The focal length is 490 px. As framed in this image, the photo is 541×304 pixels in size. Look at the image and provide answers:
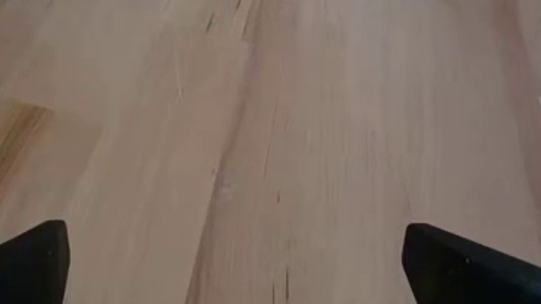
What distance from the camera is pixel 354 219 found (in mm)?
187

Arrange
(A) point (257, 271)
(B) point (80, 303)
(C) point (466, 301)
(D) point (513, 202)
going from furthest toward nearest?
(D) point (513, 202), (A) point (257, 271), (B) point (80, 303), (C) point (466, 301)

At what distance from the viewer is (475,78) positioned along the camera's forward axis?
0.25 meters

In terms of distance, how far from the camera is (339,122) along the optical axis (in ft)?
0.70

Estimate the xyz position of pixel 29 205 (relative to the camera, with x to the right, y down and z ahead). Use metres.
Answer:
(-0.084, 0.019, 0.158)

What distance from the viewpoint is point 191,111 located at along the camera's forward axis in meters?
0.20

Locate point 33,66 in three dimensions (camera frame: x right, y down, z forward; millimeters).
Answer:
(-100, -36, 193)

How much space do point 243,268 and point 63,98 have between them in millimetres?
99

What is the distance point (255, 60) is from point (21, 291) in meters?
0.17

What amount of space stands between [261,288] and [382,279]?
44 millimetres

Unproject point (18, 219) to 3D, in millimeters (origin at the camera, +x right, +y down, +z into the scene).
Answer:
(-86, 23, 154)

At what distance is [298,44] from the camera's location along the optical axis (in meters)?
0.24

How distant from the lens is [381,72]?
0.24m

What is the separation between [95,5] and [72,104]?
0.202 ft

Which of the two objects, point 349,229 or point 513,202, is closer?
point 349,229

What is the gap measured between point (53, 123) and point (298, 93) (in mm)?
105

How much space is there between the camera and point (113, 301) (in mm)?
147

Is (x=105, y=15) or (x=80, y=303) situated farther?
(x=105, y=15)

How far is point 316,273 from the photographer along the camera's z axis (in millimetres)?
170

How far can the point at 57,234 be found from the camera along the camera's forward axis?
0.305 ft

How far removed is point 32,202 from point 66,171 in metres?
0.02

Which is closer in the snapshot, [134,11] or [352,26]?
[134,11]

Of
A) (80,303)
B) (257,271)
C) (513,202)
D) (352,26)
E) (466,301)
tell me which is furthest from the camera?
(352,26)
